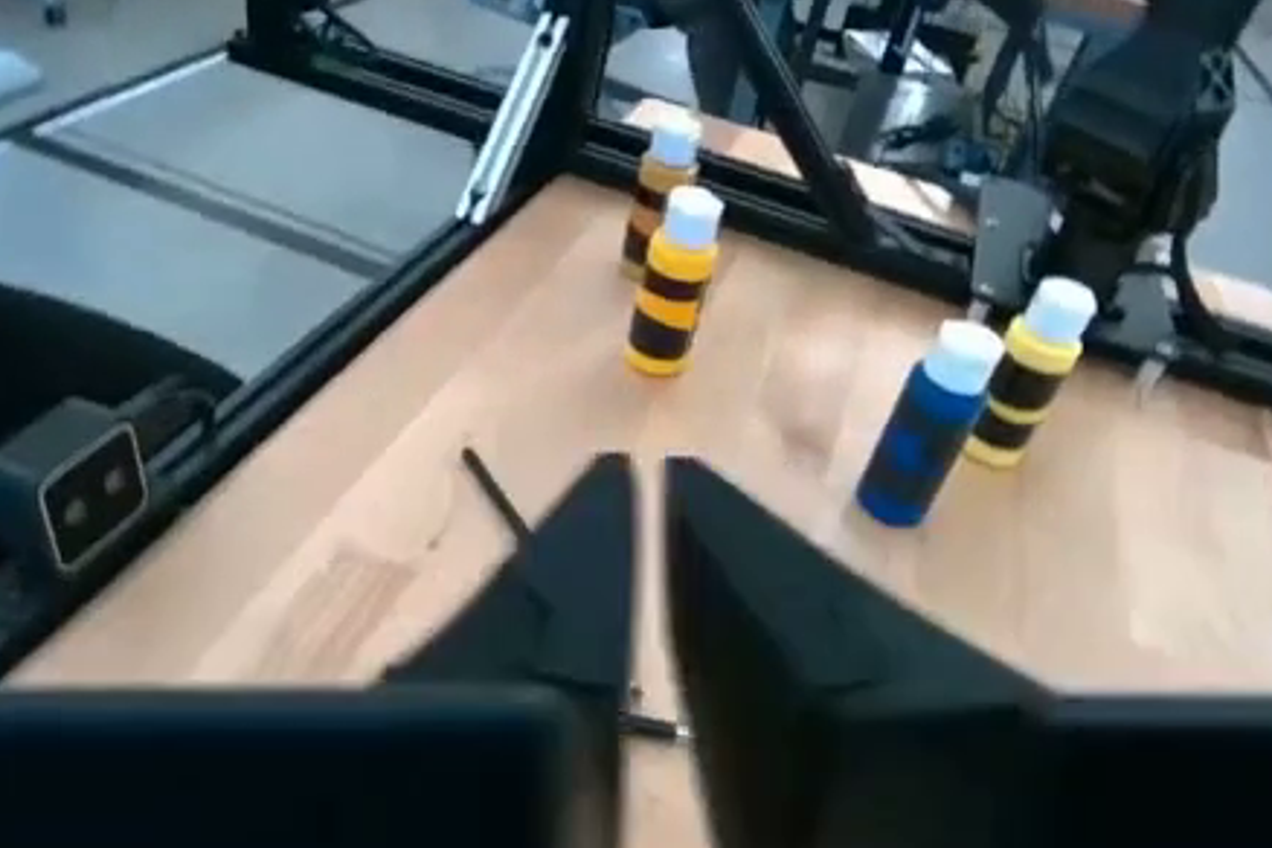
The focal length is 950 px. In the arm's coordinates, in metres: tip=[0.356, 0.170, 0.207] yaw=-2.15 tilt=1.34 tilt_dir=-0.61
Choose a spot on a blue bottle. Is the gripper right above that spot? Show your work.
Blue bottle: at (942, 396)
Where the gripper would land: below the picture
Error right in the picture ≈ 0.170 m
Error up in the picture ≈ 0.237 m
Picture right, in the arm's axes = (cos(yaw), sin(yaw)) = (cos(-2.15), sin(-2.15)) = (-0.547, -0.837)
Picture up, in the arm's axes = (-sin(yaw), cos(yaw)) = (0.837, -0.547)
Move = error right × picture right + error up × picture up = 0.170 × (-0.547, -0.837) + 0.237 × (0.837, -0.547) = (0.105, -0.272) m
Goal = tip + move = (0.356, 0.170) + (0.105, -0.272) = (0.461, -0.102) m
Length of the move = √(0.105² + (-0.272)²) = 0.292 m
Lined up (within 0.02 m)? 0.292 ≥ 0.02, so no
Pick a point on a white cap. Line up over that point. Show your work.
White cap: at (968, 347)
Where the gripper would land: below the picture
Error right in the picture ≈ 0.175 m
Error up in the picture ≈ 0.244 m
Picture right, in the arm's axes = (cos(yaw), sin(yaw)) = (cos(-2.15), sin(-2.15)) = (-0.547, -0.837)
Picture up, in the arm's axes = (-sin(yaw), cos(yaw)) = (0.837, -0.547)
Move = error right × picture right + error up × picture up = 0.175 × (-0.547, -0.837) + 0.244 × (0.837, -0.547) = (0.109, -0.280) m
Goal = tip + move = (0.356, 0.170) + (0.109, -0.280) = (0.465, -0.110) m
Length of the move = √(0.109² + (-0.280)²) = 0.300 m
Lined up before moving (within 0.02 m)? 0.300 ≥ 0.02, so no
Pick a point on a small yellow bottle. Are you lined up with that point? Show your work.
Small yellow bottle: at (683, 245)
Where the gripper would land: below the picture
Error right in the picture ≈ 0.065 m
Error up in the picture ≈ 0.326 m
Picture right, in the arm's axes = (cos(yaw), sin(yaw)) = (cos(-2.15), sin(-2.15)) = (-0.547, -0.837)
Picture up, in the arm's axes = (-sin(yaw), cos(yaw)) = (0.837, -0.547)
Move = error right × picture right + error up × picture up = 0.065 × (-0.547, -0.837) + 0.326 × (0.837, -0.547) = (0.237, -0.233) m
Goal = tip + move = (0.356, 0.170) + (0.237, -0.233) = (0.593, -0.063) m
Length of the move = √(0.237² + (-0.233)²) = 0.332 m
Lined up (within 0.02 m)? 0.332 ≥ 0.02, so no
